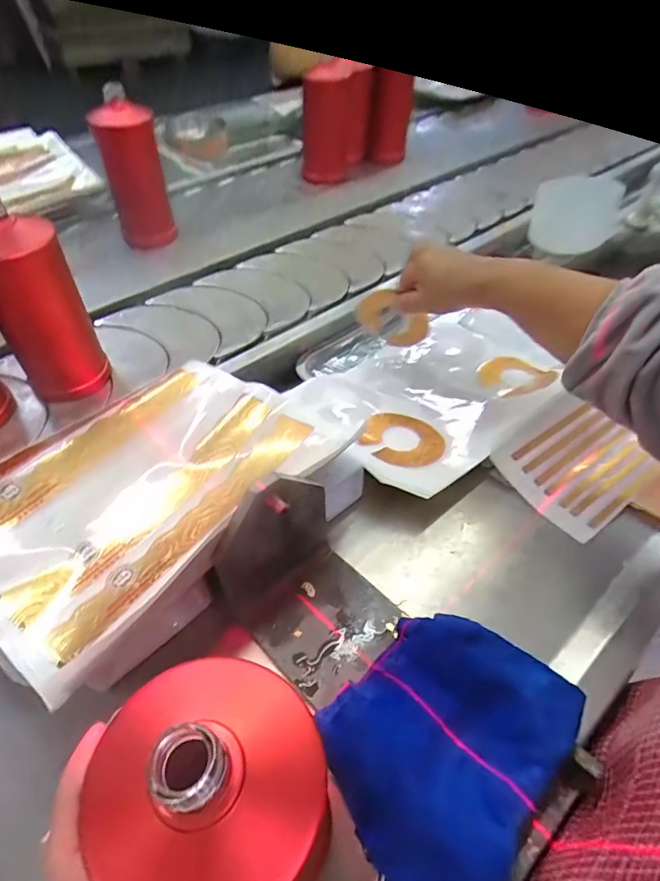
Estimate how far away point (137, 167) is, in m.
0.650
